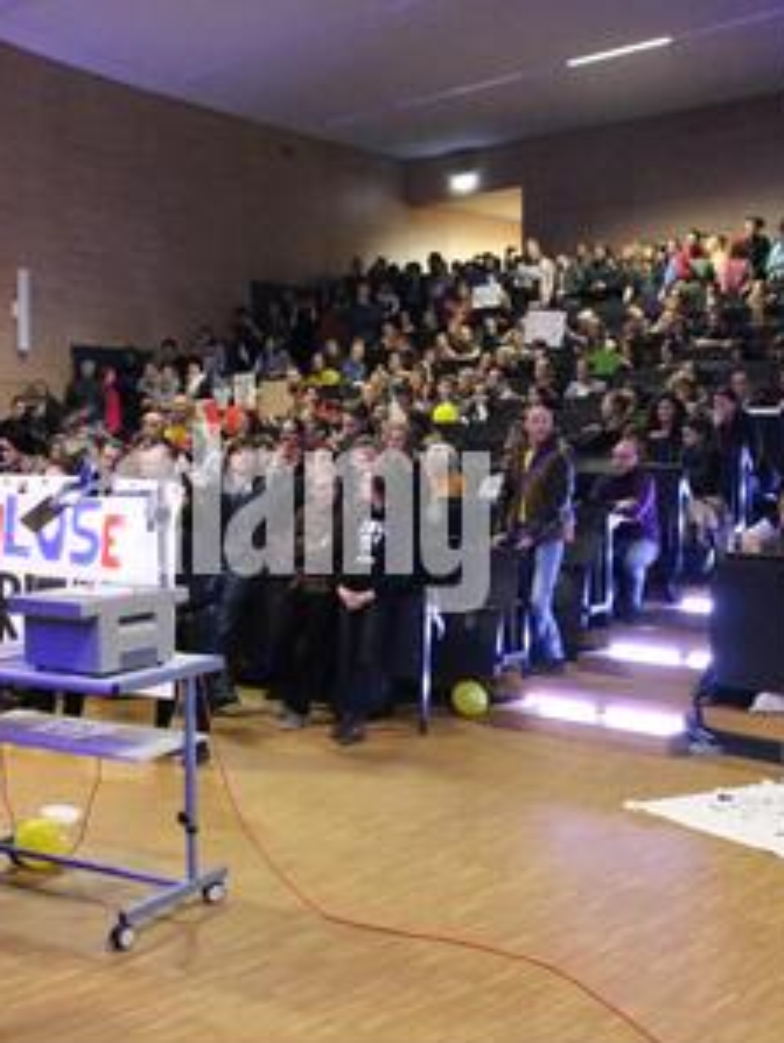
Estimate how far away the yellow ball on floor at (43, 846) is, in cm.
468.8
